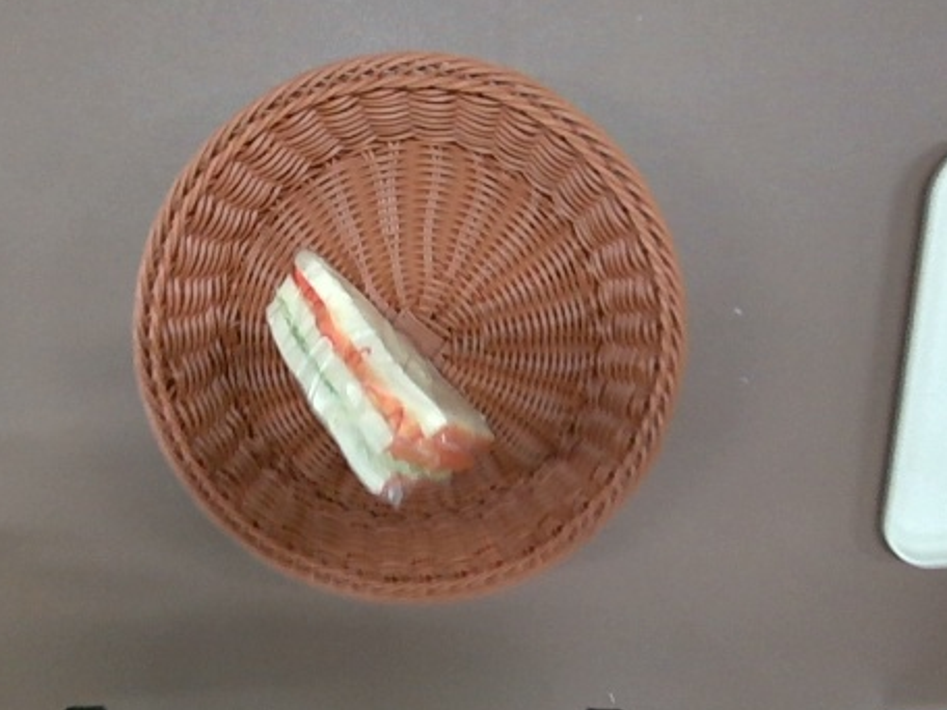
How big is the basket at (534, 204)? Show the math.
Real size ≈ 29.0 cm
Opposite edges: (195, 155), (623, 498)
Size in pixels = √((623 - 195)² + (498 - 155)²) = 548 px
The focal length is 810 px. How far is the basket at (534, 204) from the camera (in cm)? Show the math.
Depth = focal length × real size / size in pixels = 810 × 29.0 / 548 = 42.9 cm
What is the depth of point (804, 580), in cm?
53.8
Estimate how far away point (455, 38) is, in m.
0.431
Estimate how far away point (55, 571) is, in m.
0.530
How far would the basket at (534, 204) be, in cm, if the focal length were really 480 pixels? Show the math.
Depth = focal length × real size / size in pixels = 480 × 29.0 / 548 = 25.4 cm
